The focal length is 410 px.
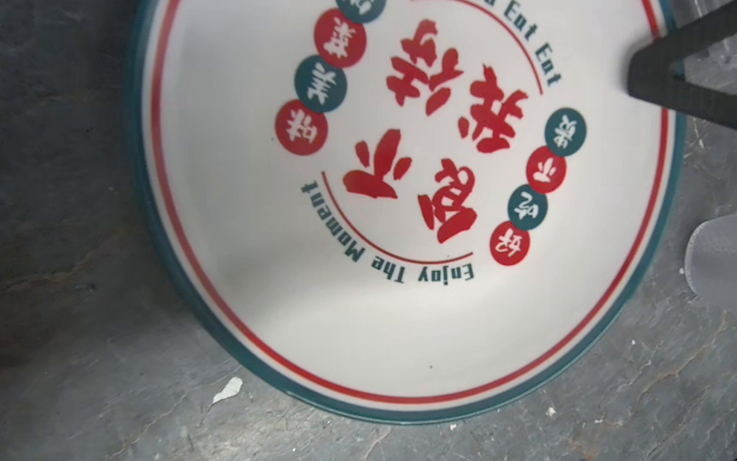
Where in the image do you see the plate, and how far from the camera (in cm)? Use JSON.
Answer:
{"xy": [407, 145], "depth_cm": 16.0}

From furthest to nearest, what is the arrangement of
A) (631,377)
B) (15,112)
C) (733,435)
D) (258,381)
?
(733,435) → (631,377) → (258,381) → (15,112)

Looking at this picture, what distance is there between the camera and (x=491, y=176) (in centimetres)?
16.7

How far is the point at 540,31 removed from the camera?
15.5 cm

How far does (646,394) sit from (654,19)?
0.21 meters

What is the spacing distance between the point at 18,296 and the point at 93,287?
19mm

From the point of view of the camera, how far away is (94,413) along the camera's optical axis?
15.0 centimetres

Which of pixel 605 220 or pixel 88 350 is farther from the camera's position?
pixel 605 220

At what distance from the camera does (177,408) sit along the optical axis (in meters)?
0.16

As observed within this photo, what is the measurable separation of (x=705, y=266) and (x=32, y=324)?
329 millimetres

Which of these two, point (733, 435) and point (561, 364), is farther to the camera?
point (733, 435)

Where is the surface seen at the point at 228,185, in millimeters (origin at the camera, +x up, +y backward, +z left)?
(14, -146, 45)

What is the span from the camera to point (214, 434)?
0.16 m

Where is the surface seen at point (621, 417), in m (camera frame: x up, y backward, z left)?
(-0.109, -0.232, -0.157)

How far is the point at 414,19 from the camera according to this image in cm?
15.3

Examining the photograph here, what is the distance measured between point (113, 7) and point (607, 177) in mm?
191

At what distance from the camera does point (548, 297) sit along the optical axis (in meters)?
0.17

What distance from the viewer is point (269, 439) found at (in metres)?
0.17
